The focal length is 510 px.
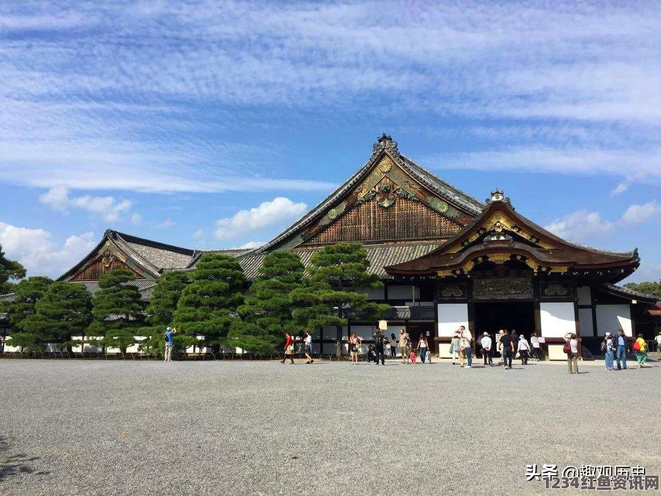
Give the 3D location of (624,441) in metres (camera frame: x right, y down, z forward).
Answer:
(4.52, 2.96, 7.87)

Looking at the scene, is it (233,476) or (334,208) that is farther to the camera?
(334,208)

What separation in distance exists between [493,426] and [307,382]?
7.31 meters

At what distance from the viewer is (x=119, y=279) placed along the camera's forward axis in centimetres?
3052

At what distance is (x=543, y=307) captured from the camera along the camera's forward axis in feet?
82.0

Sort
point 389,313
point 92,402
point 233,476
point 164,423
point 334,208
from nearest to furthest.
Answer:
1. point 233,476
2. point 164,423
3. point 92,402
4. point 389,313
5. point 334,208

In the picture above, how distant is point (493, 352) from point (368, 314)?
26.6 feet

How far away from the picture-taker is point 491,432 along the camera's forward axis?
8.54 meters

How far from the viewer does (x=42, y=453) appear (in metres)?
7.44

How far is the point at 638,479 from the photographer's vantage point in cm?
621

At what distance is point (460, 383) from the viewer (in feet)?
48.8

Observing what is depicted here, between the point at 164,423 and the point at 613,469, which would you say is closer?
the point at 613,469

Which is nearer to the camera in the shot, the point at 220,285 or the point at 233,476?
the point at 233,476

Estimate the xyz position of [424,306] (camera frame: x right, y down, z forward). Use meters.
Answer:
(5.18, 3.19, 28.14)

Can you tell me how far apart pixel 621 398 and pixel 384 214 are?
21638 mm

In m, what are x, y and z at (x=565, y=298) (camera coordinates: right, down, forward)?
(11.36, 2.44, 24.81)

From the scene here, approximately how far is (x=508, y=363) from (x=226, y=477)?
16347 millimetres

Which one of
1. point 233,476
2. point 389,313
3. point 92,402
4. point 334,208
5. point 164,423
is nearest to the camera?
point 233,476

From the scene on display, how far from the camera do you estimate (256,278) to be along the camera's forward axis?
94.3 feet

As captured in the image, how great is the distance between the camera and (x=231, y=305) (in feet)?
89.9

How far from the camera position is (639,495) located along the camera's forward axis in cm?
580

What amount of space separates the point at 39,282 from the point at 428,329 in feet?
80.6

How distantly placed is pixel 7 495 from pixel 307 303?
19972 millimetres
